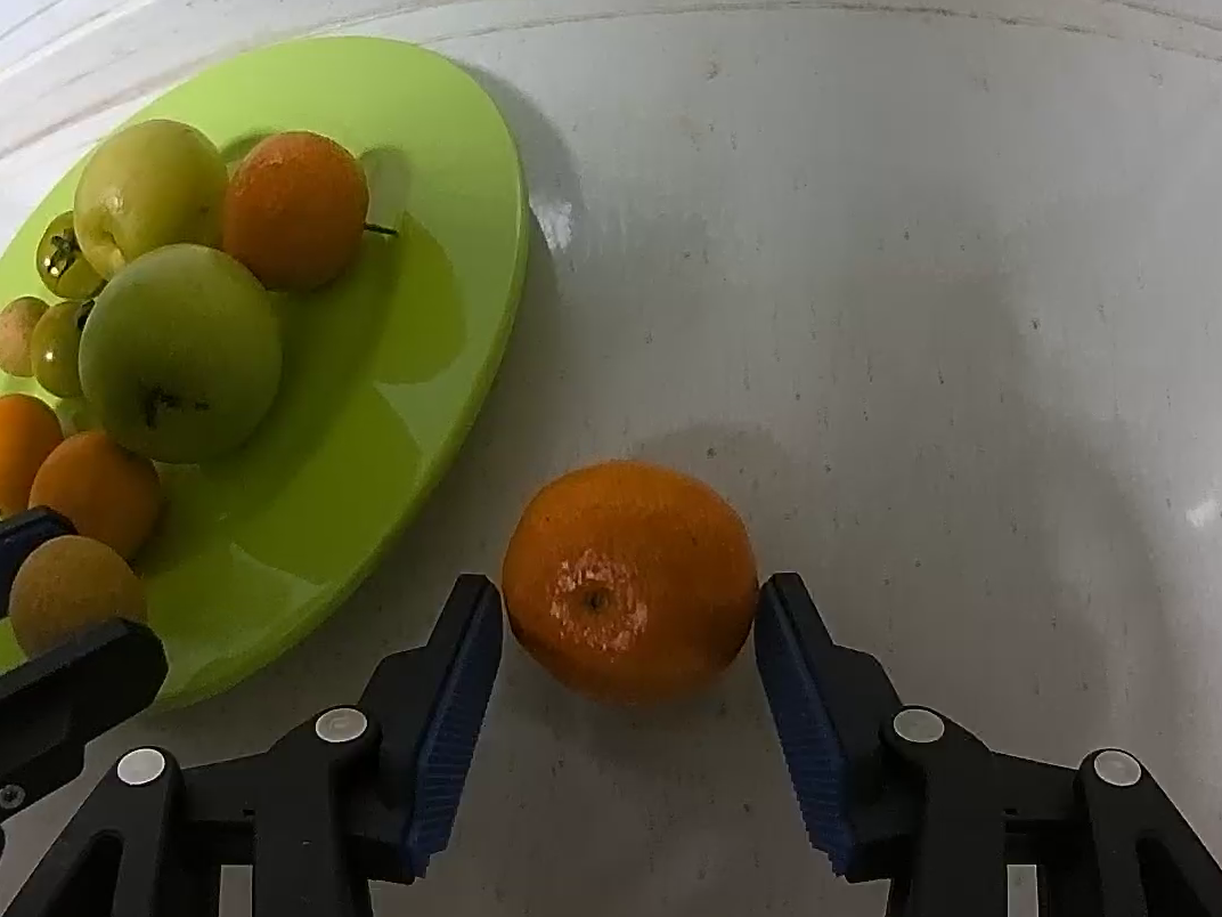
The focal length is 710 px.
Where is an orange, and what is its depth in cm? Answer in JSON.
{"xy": [627, 562], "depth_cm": 10.3}
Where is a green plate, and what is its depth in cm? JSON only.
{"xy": [266, 536], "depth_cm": 13.4}
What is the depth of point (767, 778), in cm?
11.6
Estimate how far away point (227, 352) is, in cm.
12.5
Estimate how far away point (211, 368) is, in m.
0.124
